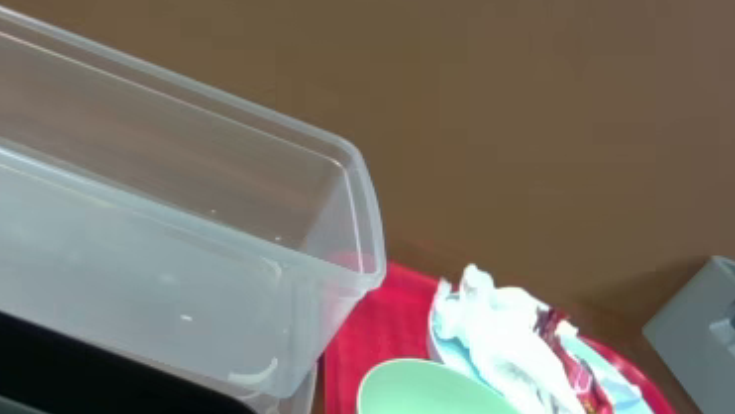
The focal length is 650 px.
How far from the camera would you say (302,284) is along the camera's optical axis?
301 millimetres

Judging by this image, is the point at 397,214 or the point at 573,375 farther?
the point at 397,214

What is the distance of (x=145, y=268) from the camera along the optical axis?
0.296 metres

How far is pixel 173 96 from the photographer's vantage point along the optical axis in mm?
433

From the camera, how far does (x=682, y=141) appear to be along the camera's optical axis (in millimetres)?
637

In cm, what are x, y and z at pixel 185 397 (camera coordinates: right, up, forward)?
(-8.2, -8.5, 27.5)

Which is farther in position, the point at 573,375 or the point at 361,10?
the point at 361,10

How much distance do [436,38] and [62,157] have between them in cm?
32.8

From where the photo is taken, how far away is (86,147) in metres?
0.447

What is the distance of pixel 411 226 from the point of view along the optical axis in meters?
0.660

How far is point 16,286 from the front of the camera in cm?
30.9

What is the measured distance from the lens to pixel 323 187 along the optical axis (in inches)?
18.42

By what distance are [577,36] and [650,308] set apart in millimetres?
308

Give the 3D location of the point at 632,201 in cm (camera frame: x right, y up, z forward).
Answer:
(25.2, 0.4, 66.1)

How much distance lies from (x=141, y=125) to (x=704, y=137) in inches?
19.76

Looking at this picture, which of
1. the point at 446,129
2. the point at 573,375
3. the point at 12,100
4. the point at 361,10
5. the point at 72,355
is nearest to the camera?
the point at 72,355

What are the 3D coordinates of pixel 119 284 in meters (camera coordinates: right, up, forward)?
(-0.123, -0.038, 0.303)

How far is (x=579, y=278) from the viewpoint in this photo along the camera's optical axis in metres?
0.697

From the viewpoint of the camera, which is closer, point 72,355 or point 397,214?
point 72,355

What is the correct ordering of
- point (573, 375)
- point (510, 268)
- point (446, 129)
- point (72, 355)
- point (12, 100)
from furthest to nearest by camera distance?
point (510, 268) → point (446, 129) → point (573, 375) → point (12, 100) → point (72, 355)

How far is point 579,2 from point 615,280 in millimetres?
287

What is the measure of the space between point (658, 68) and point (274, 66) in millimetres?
335

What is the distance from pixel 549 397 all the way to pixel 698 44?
34.5 cm
